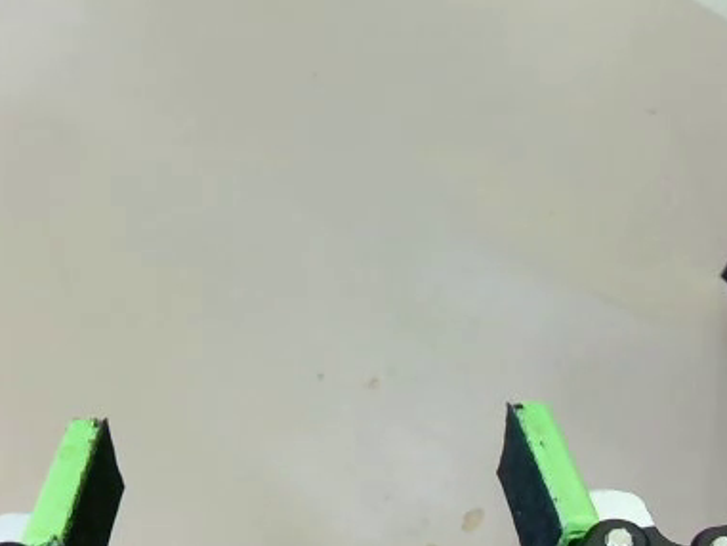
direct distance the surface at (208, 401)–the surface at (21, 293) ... 5.9 inches
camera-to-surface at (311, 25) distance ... 17.0 inches
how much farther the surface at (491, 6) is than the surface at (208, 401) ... 2.8 inches
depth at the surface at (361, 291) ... 13.7 inches
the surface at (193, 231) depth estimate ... 15.1 inches
